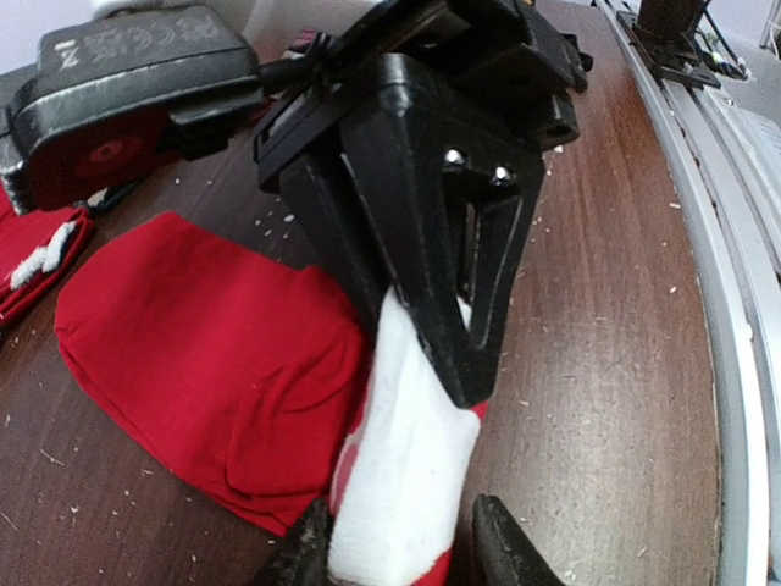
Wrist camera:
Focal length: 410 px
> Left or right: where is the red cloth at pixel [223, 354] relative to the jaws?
For the red cloth at pixel [223, 354], it's left.
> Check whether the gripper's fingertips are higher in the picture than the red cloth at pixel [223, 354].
No.
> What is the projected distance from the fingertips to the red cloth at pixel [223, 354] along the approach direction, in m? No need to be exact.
Around 0.05 m to go.
